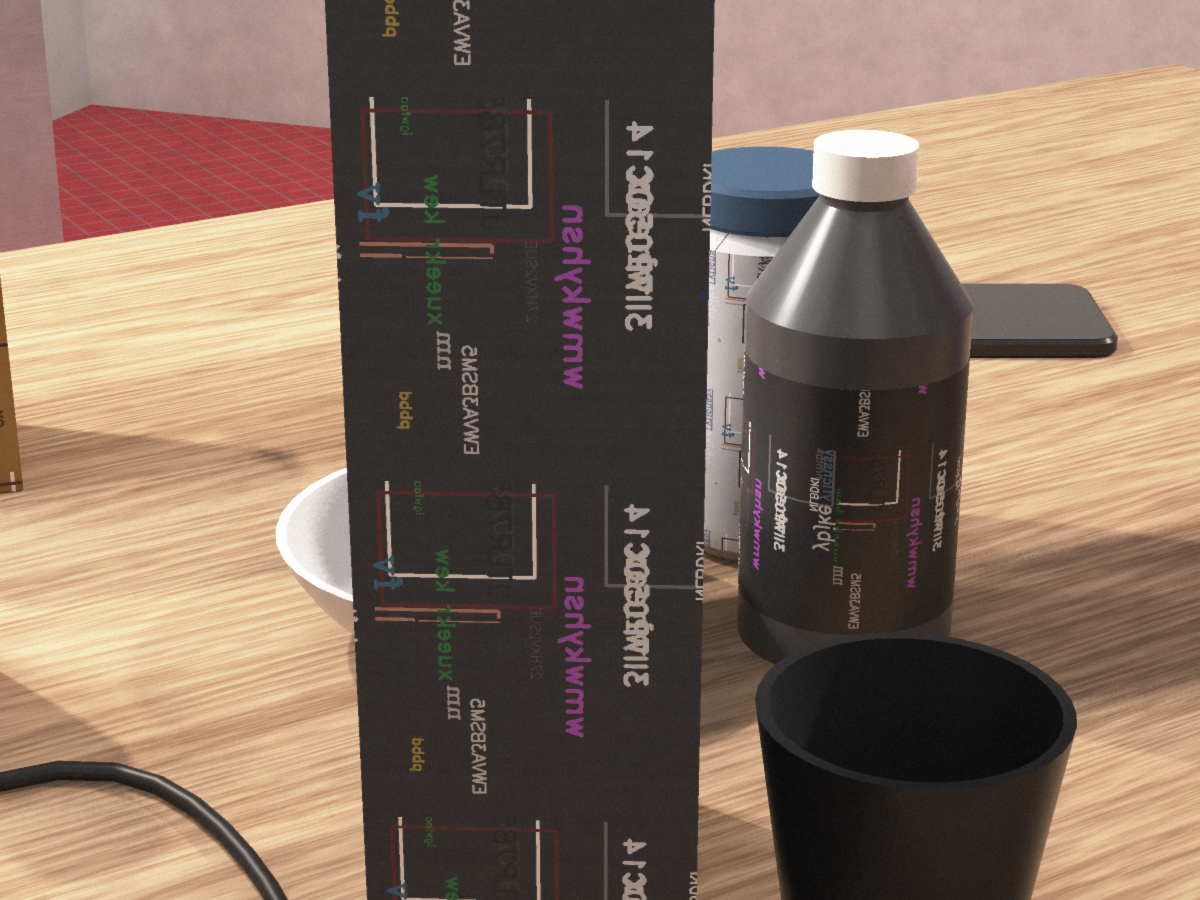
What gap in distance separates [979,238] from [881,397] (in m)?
0.462

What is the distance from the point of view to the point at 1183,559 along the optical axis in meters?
0.754

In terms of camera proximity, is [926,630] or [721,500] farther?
[721,500]

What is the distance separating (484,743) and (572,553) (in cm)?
3.9

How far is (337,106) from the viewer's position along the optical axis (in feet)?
1.129

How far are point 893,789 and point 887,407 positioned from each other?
7.38 inches

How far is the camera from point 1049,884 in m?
0.577

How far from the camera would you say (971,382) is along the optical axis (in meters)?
0.906

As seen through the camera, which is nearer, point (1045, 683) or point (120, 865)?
point (1045, 683)

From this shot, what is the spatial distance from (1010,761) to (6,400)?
411mm

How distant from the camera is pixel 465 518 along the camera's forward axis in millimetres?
370

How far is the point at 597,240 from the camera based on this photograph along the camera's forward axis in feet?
1.149

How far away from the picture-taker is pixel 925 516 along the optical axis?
0.663m

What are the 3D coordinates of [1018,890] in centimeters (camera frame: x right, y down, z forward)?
(9.3, 9.8, 50.2)

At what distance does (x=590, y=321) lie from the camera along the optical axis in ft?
1.166

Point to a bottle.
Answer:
(852, 413)

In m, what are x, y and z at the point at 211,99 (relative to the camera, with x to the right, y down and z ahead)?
(-0.850, -0.767, 4.932)

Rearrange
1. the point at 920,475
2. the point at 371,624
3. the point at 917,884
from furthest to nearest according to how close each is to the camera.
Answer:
the point at 920,475 > the point at 917,884 > the point at 371,624
